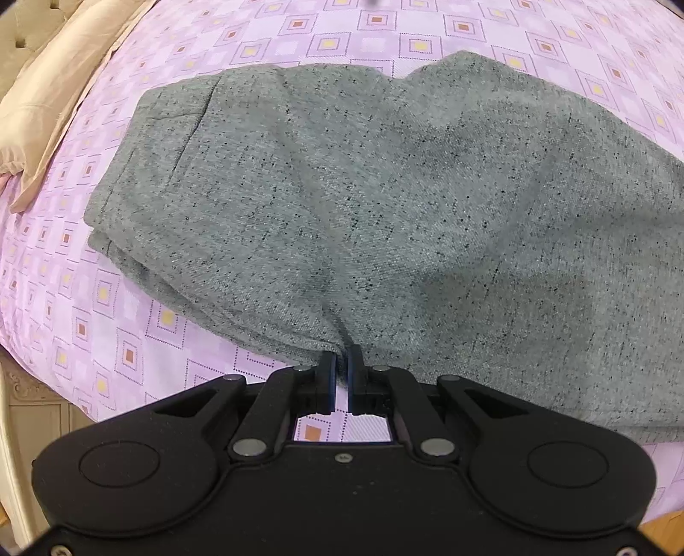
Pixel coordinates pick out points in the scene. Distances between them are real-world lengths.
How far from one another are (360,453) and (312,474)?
1.2 centimetres

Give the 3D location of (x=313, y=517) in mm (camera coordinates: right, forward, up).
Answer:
(-5, 43, -39)

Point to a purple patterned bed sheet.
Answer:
(128,343)

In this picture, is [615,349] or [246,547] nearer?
[246,547]

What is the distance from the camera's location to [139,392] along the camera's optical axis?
0.232m

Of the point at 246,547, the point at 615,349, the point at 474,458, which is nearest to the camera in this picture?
the point at 246,547

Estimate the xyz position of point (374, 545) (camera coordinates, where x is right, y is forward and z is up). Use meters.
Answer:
(0.005, 0.037, -0.040)

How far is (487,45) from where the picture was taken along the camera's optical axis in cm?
20.6

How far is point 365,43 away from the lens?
0.224m

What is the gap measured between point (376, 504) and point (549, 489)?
0.033 metres

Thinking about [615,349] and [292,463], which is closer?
[292,463]

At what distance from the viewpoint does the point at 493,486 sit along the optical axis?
0.152ft

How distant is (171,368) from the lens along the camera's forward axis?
0.227 m

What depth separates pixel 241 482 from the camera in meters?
0.050

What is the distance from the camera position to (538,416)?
2.60 inches

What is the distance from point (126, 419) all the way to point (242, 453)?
34 millimetres

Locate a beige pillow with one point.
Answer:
(48, 106)

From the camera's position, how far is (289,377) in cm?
9.7
